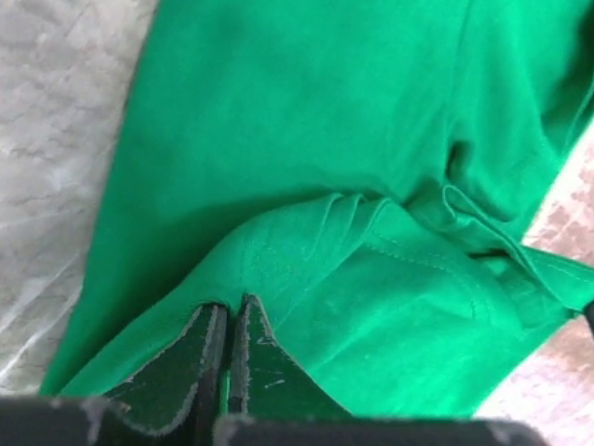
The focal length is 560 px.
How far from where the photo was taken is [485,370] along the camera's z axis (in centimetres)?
27.6

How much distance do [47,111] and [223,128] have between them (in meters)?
0.05

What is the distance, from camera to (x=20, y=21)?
0.13 m

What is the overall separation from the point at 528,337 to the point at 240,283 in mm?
157

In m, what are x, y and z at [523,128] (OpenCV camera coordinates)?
(0.092, -0.039, 0.234)

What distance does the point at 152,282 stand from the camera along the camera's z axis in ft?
0.60

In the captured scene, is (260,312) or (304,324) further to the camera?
(304,324)

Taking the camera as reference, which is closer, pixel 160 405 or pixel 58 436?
pixel 58 436

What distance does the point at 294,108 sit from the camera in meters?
0.18

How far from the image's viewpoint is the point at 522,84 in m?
0.22

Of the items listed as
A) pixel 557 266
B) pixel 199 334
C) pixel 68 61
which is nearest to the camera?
pixel 199 334

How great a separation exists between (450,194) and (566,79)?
75 mm

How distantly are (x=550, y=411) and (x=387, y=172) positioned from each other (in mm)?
369

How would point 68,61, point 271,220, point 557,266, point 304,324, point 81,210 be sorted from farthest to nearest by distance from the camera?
point 557,266
point 304,324
point 271,220
point 81,210
point 68,61

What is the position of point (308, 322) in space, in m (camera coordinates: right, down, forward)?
(0.004, 0.038, 0.211)

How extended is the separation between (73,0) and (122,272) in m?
0.08

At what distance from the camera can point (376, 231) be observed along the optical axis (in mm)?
220

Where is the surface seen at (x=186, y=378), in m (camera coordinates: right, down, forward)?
(-0.018, 0.025, 0.086)

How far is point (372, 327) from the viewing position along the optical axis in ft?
0.74

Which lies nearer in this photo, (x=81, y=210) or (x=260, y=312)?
(x=260, y=312)

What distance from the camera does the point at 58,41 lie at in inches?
5.56

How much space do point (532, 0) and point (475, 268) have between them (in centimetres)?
10.5

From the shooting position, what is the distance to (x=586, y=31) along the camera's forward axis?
9.45 inches
